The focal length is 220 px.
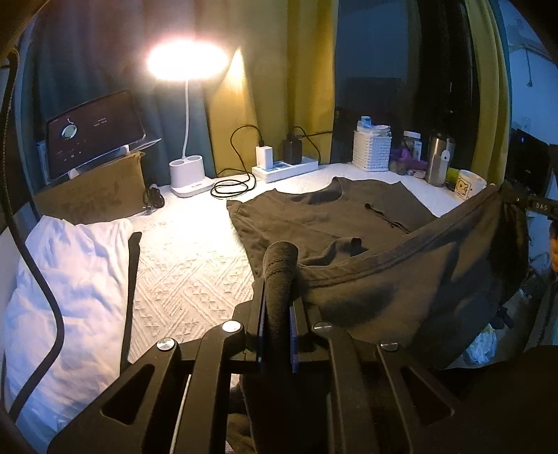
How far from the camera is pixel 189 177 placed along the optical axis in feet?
1.631

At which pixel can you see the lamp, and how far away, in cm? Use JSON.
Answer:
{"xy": [188, 175], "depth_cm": 49.2}

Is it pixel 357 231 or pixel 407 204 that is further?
pixel 407 204

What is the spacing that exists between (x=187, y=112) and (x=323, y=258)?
0.446 meters

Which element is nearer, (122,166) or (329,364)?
(329,364)

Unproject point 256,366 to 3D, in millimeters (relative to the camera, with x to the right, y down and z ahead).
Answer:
(-8, 48, 64)

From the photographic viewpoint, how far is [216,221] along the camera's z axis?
15.16 inches

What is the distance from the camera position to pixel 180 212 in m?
0.413

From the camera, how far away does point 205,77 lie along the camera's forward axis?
385 mm

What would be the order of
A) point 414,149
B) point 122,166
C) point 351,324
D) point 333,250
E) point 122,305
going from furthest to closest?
point 414,149
point 122,166
point 333,250
point 122,305
point 351,324

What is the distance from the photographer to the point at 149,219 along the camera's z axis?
1.271ft

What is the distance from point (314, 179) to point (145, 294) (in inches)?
18.55

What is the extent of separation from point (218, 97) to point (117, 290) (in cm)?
46.4

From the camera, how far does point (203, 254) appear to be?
1.017 ft

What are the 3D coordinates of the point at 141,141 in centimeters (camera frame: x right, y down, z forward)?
(-30.2, -19.8, 37.6)

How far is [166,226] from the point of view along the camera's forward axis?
36.8 centimetres

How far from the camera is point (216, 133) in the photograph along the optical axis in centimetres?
50.2

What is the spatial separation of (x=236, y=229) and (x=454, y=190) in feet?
2.116
